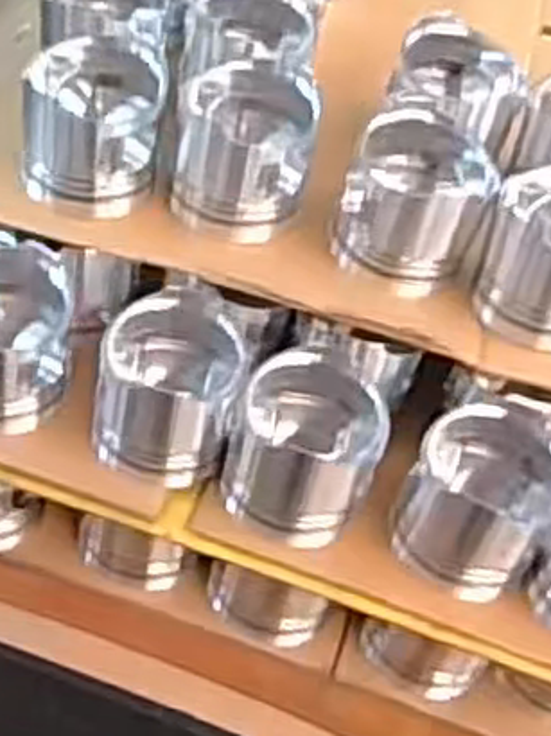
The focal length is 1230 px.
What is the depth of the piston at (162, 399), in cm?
78.2
